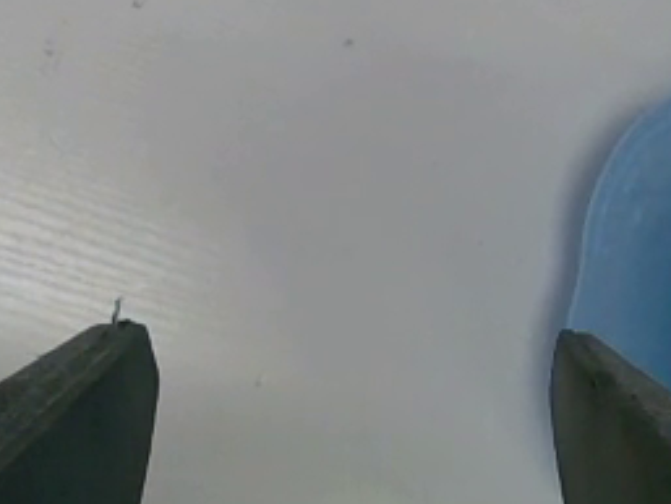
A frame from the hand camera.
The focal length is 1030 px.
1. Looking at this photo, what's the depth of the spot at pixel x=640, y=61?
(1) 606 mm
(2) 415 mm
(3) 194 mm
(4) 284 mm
2
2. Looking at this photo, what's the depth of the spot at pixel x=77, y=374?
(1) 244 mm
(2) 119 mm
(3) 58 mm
2
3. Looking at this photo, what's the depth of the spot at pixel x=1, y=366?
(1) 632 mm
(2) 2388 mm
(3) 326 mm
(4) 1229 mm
3
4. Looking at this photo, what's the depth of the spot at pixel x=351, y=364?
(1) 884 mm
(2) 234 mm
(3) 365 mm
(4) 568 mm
3
